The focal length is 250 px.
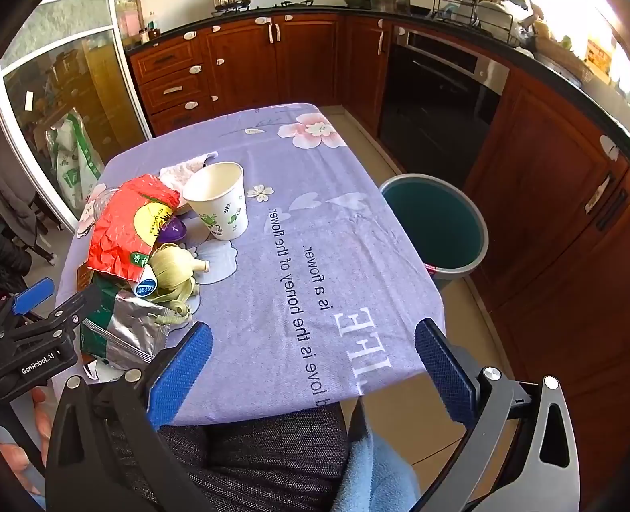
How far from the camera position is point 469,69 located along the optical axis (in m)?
0.436

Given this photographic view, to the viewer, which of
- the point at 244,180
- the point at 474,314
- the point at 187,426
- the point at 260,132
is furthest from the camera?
the point at 474,314

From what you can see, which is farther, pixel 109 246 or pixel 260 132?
pixel 260 132

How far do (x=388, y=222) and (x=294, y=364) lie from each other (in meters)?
0.218

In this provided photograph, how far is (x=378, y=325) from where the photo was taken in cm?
24.8

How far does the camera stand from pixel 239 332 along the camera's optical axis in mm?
243

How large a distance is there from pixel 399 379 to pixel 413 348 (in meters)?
0.037

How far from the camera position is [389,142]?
106.0 cm

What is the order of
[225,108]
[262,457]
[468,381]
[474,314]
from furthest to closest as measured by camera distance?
1. [225,108]
2. [474,314]
3. [262,457]
4. [468,381]

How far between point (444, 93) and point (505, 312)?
714 millimetres

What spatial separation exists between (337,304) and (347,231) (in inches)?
3.97

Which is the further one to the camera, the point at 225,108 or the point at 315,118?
the point at 225,108

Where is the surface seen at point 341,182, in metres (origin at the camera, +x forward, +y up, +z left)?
(0.371, 0.114, -0.042)

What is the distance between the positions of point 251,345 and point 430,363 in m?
0.191

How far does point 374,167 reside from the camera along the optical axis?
1146 mm

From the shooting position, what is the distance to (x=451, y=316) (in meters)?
0.739

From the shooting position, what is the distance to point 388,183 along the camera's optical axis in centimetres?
44.4

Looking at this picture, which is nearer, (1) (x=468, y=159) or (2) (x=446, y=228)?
(2) (x=446, y=228)

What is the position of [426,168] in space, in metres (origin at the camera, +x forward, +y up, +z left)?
(0.840, 0.338, -0.430)

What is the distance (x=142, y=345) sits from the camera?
19.8cm

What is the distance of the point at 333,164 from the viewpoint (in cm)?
39.8

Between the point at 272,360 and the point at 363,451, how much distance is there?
0.159m

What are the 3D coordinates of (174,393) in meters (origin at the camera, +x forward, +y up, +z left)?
(0.069, -0.050, 0.051)
